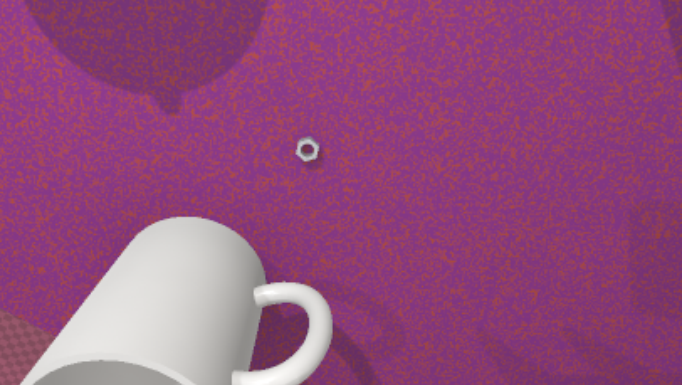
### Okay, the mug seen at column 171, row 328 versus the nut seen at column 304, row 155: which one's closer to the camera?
The mug

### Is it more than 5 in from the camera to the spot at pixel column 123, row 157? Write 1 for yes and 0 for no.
1

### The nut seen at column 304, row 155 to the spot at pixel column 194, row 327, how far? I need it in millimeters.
98 mm

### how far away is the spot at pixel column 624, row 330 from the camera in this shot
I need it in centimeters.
29.9 cm

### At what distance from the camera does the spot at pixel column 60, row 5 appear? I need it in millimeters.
237 mm

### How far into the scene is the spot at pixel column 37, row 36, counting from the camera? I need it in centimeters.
24.2 cm

